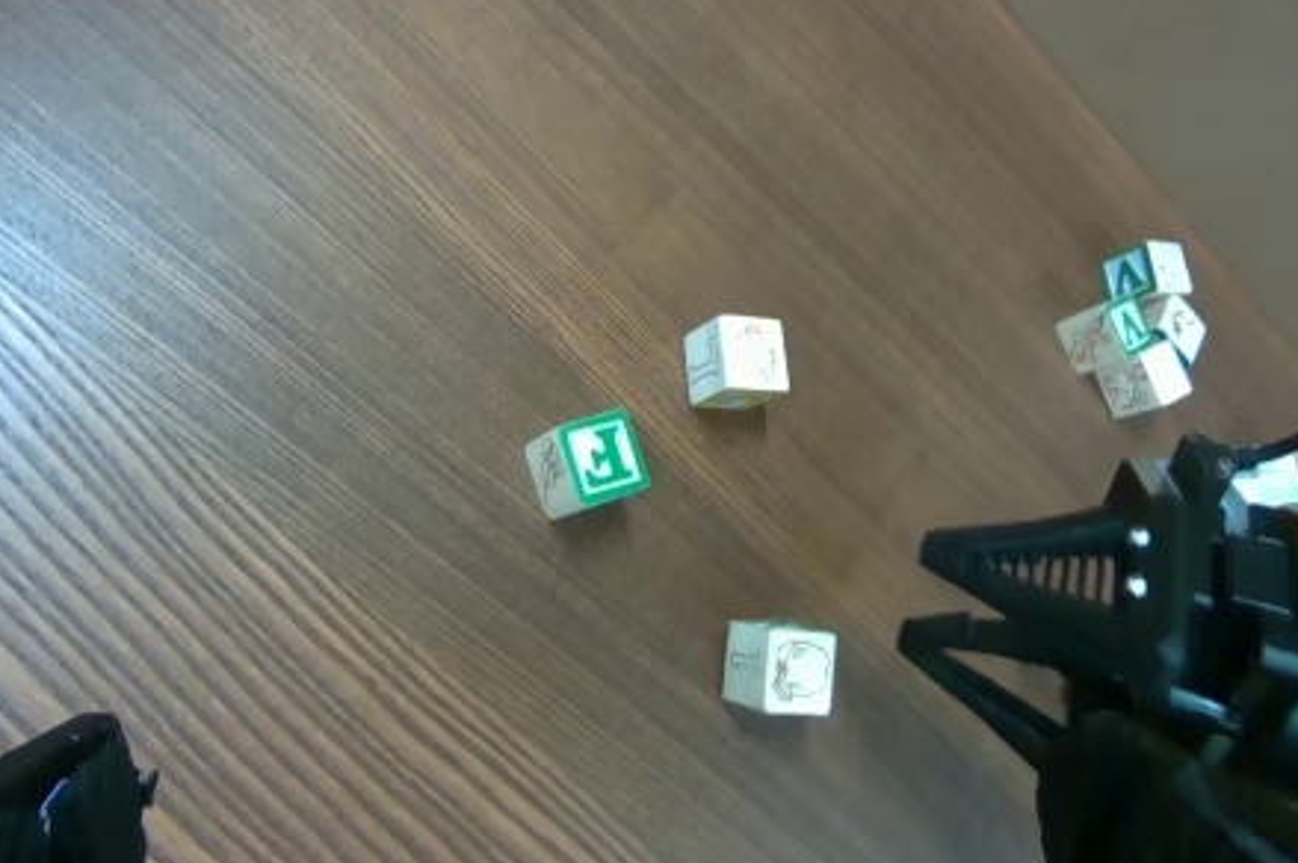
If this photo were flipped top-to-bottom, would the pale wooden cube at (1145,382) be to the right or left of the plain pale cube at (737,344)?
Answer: right
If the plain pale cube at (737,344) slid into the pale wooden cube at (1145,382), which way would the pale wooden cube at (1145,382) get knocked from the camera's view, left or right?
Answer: right
